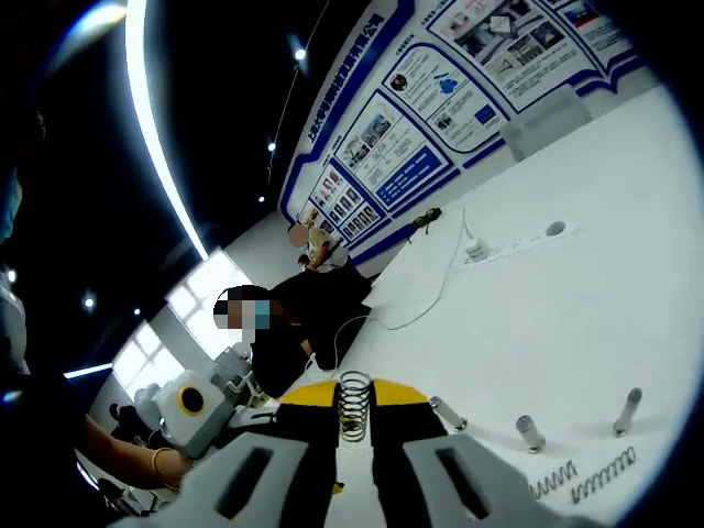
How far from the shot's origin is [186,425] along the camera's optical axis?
0.383ft

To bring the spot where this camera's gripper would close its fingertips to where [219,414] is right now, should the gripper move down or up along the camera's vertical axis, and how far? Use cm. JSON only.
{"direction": "down", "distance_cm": 6.9}

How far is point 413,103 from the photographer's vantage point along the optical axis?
66.81 inches

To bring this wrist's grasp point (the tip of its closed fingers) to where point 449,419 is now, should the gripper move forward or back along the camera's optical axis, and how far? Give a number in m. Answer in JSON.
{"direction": "forward", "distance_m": 0.046}

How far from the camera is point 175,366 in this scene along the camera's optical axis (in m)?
3.39

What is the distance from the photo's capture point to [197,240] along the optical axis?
298.8 cm

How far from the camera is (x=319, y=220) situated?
13.541 ft

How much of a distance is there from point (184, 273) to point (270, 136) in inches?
126.09

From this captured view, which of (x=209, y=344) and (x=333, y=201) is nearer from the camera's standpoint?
(x=333, y=201)

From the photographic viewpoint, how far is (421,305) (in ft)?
1.53

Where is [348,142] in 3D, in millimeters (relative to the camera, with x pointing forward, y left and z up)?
(2508, 97, 1576)

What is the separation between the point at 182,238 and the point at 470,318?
14.771 ft

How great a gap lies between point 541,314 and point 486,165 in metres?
2.07

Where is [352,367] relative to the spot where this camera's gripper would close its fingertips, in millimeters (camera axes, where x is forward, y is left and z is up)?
(338, 12, -143)

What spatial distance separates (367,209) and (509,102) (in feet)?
7.62

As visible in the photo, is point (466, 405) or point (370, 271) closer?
point (466, 405)

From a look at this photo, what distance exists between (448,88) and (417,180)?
111.3cm

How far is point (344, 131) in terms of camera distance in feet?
7.88

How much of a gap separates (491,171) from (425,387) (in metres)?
2.15

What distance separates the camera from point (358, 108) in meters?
2.06

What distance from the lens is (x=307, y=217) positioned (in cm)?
431.1

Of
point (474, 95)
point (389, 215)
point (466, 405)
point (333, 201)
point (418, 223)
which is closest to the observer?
point (466, 405)

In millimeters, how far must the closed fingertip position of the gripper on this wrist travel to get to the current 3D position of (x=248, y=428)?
132

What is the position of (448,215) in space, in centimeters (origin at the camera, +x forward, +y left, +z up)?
(87.9, -37.8, 23.3)

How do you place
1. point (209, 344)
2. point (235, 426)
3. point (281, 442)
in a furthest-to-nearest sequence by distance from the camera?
point (209, 344) > point (235, 426) > point (281, 442)

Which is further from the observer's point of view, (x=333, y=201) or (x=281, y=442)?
(x=333, y=201)

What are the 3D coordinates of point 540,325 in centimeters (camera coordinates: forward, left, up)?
(19.6, -20.9, -6.0)
